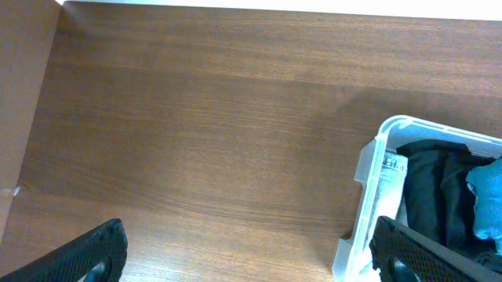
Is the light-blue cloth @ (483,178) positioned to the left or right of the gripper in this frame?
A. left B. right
B
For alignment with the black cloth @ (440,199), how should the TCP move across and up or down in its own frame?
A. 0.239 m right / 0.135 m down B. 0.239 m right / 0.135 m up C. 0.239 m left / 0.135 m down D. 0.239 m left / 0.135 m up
A
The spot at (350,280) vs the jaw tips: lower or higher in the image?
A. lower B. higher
A
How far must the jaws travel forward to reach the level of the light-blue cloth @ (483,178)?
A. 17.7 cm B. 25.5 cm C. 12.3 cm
A
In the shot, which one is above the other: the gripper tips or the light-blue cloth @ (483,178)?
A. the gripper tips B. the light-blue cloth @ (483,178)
B
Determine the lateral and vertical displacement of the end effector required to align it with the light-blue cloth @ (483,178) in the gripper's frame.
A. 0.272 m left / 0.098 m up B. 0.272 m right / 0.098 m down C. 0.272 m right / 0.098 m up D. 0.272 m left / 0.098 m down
B
